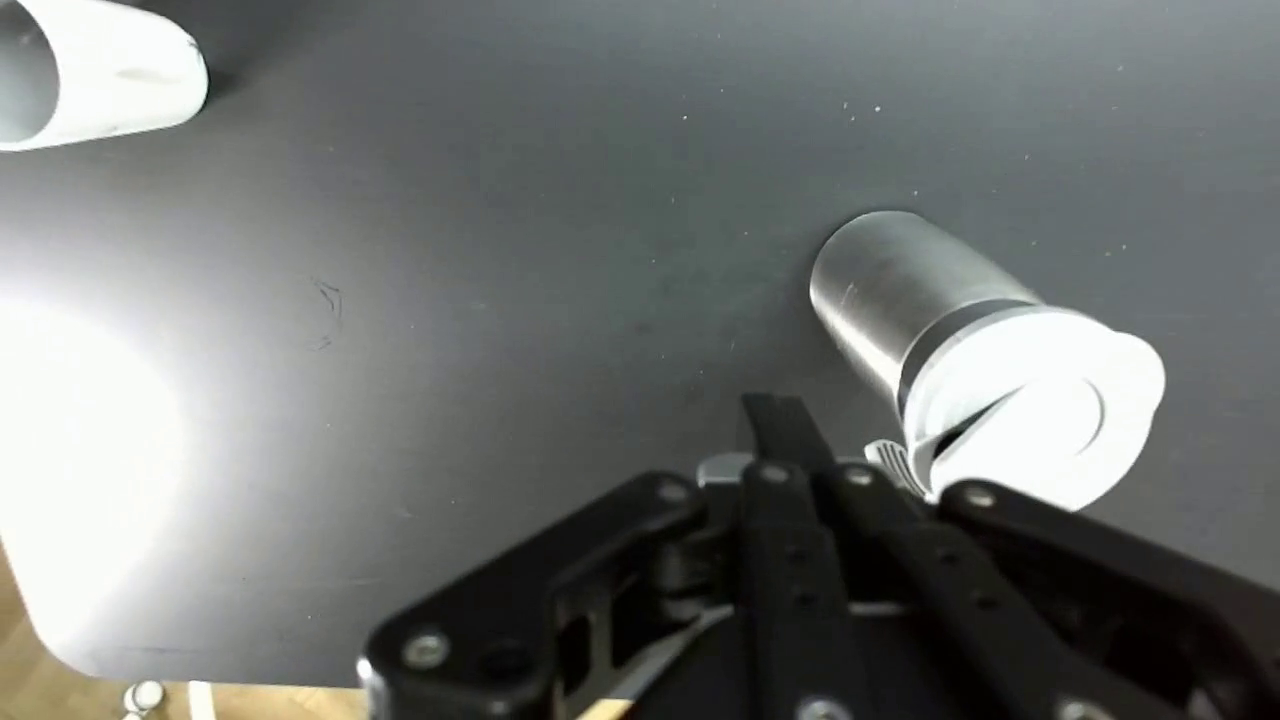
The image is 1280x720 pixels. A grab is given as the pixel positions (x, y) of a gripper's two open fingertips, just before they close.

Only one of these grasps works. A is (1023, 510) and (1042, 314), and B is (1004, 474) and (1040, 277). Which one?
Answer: B

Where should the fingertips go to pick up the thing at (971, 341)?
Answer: [[983, 471], [1021, 271]]

